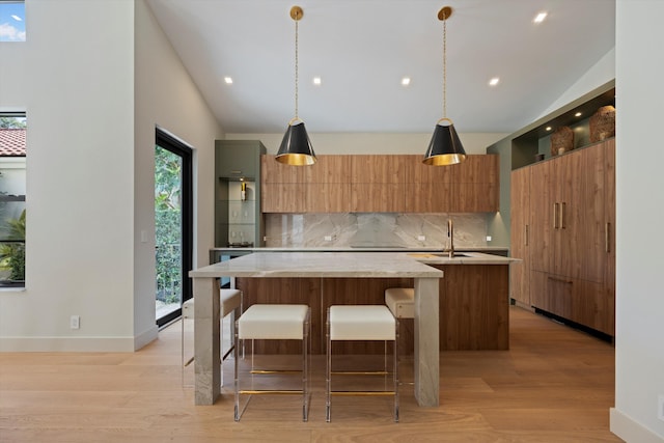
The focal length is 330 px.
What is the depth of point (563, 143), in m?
4.031
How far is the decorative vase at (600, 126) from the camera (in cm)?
336.1
